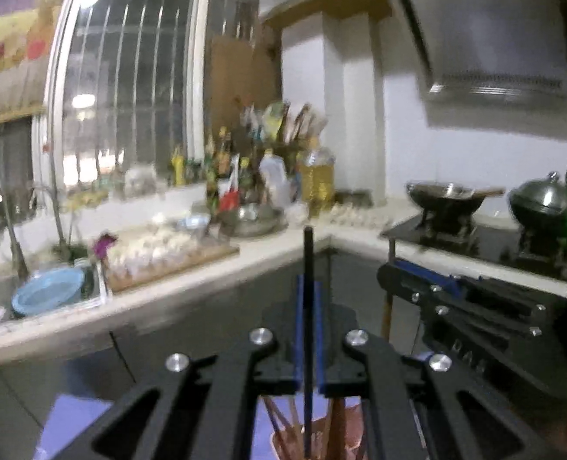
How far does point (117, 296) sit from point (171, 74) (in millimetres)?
1144

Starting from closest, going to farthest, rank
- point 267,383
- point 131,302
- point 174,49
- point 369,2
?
point 267,383 → point 131,302 → point 369,2 → point 174,49

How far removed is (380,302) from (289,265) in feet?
1.082

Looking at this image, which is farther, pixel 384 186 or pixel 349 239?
pixel 384 186

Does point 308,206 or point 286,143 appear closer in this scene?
point 308,206

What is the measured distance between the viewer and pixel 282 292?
0.834 metres

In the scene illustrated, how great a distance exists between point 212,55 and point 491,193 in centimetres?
131.9

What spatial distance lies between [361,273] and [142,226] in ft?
2.727

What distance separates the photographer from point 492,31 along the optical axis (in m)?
0.518

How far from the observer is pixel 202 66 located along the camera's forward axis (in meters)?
1.074

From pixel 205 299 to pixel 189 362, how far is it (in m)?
0.621

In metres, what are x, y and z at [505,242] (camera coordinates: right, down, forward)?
(0.734, 0.049, 0.664)

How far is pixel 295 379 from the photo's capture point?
6.7 cm

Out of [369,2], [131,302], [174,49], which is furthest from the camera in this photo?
[174,49]

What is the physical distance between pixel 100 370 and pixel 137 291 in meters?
0.234

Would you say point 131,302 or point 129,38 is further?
point 129,38

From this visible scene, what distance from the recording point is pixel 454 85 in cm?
76.6

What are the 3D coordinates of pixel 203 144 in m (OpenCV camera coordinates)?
(-0.387, -0.401, 1.187)

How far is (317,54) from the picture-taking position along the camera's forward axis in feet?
3.586

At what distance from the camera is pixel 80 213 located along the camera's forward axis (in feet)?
2.651

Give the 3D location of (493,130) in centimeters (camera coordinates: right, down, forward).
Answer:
(87.5, -42.0, 81.1)

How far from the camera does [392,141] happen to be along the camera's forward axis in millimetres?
1182

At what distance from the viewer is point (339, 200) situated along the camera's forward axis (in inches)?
47.51
